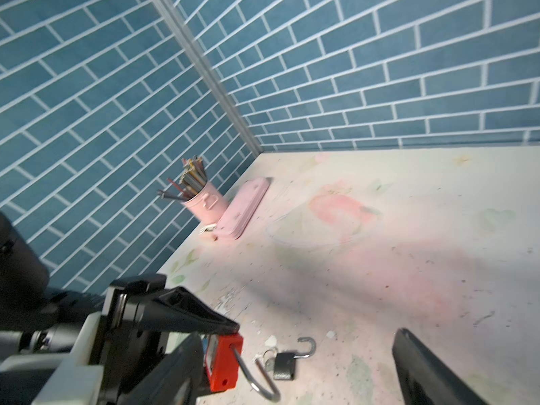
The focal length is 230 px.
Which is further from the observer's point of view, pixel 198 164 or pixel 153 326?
pixel 198 164

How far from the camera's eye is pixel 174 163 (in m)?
0.779

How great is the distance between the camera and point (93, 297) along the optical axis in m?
0.220

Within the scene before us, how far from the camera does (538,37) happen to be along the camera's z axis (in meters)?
0.281

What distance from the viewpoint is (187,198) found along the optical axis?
2.099 ft

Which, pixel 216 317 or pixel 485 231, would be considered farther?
pixel 485 231

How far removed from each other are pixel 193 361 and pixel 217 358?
0.122 m

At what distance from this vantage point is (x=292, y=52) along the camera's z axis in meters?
0.555

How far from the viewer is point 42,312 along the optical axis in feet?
0.646

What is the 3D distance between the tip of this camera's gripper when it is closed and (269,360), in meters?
0.305

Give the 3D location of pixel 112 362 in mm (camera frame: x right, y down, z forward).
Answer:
(-116, 112, 180)

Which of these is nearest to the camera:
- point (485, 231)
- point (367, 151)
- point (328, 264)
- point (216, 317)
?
point (216, 317)

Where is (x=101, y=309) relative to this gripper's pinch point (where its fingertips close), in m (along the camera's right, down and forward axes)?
(-0.149, 0.030, 0.114)

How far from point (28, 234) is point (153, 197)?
10.55 inches

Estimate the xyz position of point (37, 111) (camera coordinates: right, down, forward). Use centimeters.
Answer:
(-51.6, -19.1, 58.8)

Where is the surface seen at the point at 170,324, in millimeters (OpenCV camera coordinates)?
(-78, 92, 188)

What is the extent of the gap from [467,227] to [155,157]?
2.587 ft

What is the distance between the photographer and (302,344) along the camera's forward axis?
33.2 centimetres

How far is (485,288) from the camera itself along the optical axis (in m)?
0.249

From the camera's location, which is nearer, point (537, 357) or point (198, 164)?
point (537, 357)

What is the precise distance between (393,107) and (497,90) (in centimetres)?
17.2

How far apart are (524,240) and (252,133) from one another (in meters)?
0.824

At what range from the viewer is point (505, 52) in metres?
0.311

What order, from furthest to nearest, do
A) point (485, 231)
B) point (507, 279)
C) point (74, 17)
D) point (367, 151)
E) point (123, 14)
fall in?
point (123, 14) → point (74, 17) → point (367, 151) → point (485, 231) → point (507, 279)

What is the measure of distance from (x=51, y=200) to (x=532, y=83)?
982 mm

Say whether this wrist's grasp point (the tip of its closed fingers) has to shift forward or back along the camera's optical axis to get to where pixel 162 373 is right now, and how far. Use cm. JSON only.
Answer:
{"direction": "back", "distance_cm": 1.9}

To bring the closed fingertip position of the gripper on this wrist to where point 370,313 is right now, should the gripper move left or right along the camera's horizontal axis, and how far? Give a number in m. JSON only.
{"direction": "right", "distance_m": 0.134}
